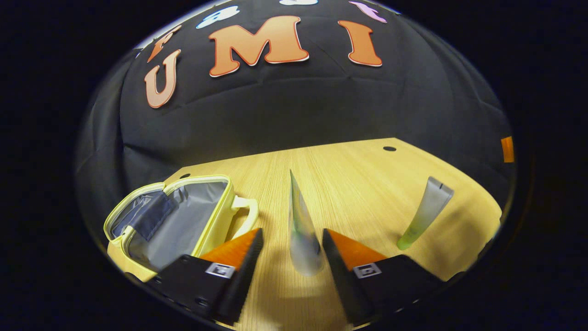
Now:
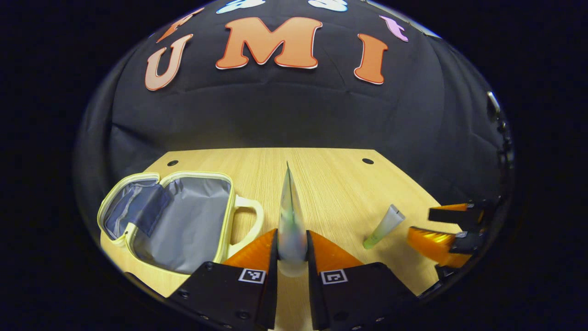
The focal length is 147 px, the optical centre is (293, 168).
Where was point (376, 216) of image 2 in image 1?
[410, 205]
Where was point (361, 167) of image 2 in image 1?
[383, 155]
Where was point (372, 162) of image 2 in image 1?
[394, 149]
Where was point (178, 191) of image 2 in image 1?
[183, 199]
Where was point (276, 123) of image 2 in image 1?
[282, 123]
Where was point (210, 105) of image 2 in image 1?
[213, 114]
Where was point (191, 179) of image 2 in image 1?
[195, 185]
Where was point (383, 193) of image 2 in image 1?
[413, 179]
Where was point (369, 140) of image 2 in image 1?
[386, 128]
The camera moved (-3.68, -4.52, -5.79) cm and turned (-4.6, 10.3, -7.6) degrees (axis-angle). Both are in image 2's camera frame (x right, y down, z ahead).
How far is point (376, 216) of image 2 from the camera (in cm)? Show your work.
Same point in image 1: (410, 205)
Lens distortion: too large to triangulate
Depth ~ 30.3 cm
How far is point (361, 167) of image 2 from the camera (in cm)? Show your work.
Same point in image 1: (383, 155)
Lens distortion: too large to triangulate
Depth ~ 53.4 cm
